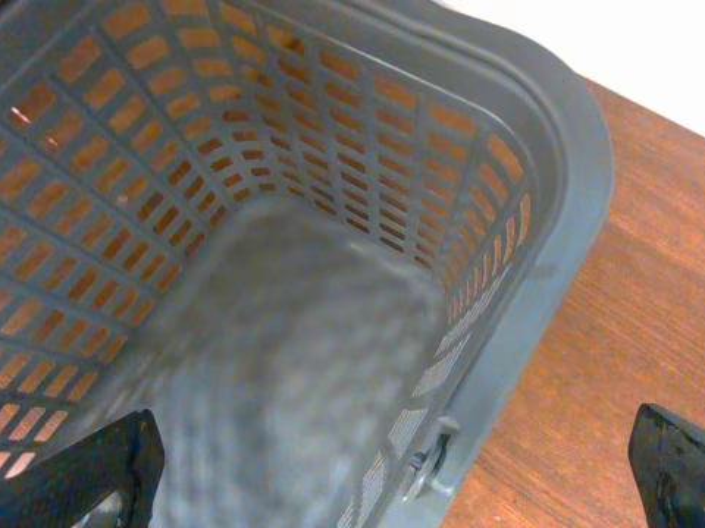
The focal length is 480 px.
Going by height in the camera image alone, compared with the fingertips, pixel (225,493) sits lower.
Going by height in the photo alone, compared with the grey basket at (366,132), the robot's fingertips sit lower.
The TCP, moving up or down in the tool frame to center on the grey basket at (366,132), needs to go 0.7 inches up.
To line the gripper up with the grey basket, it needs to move 0.8 inches to the left.
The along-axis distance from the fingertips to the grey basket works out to 8.9 inches.
